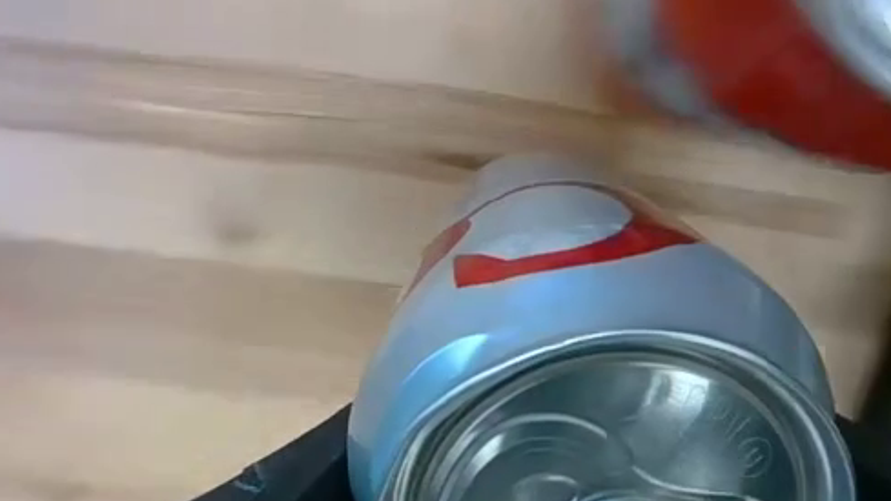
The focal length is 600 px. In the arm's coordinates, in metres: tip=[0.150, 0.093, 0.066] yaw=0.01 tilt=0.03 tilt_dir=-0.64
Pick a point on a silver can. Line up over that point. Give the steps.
Silver can: pixel (600, 472)
Spot straight below the gripper: (586, 424)
Gap right in the picture ~ -0.003 m
Gap up in the picture ~ 0.014 m (as if seen from straight overhead; perspective puts the point's pixel below the landing spot)
Picture right, in the arm's axes = (cos(yaw), sin(yaw)) = (cos(0.01), sin(0.01)) = (1.000, 0.010)
Picture up, in the arm's axes = (-sin(yaw), cos(yaw)) = (-0.010, 1.000)
Move = gap right * picture right + gap up * picture up = -0.003 * (1.000, 0.010) + 0.014 * (-0.010, 1.000) = (-0.003, 0.014) m
Target = tip + move = (0.150, 0.093) + (-0.003, 0.014) = (0.147, 0.107) m
Distance to move = sqrt((-0.003)**2 + 0.014**2) = 0.014 m
Lined up before the move (within 0.02 m)? 0.014 < 0.02, so yes
